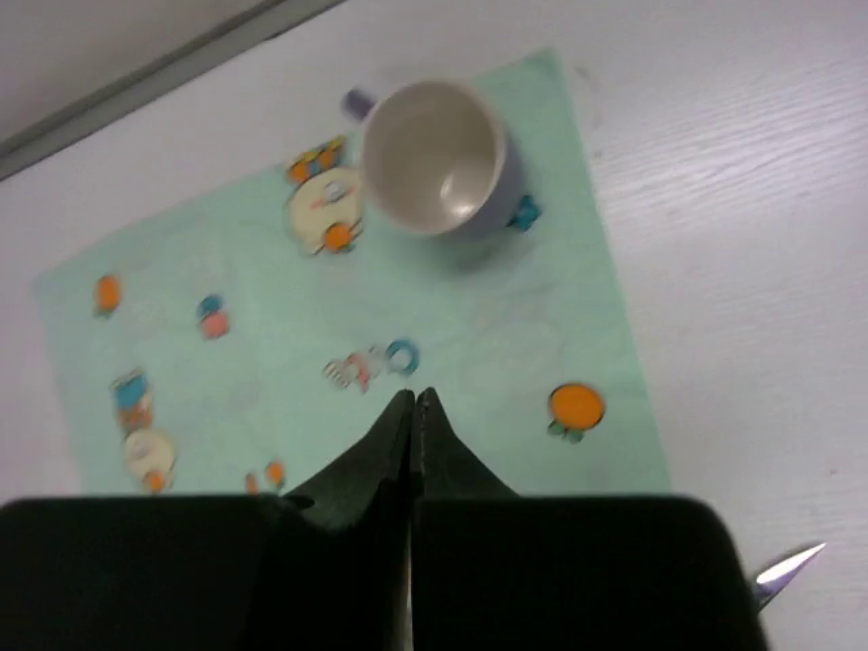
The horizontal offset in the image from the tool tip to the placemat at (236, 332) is 16.4 cm left.
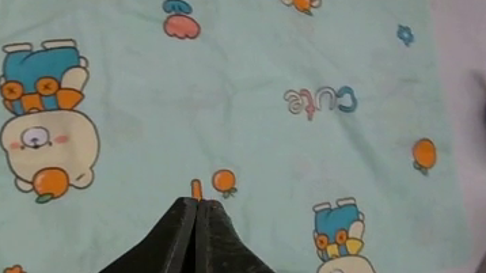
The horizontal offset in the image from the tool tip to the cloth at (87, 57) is 9.4 cm left.
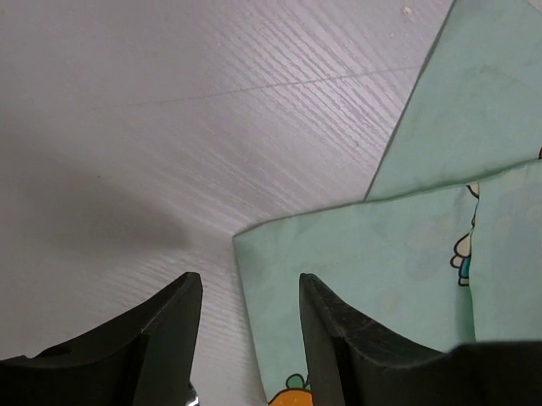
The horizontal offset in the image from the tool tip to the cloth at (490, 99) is 11.4 cm right.
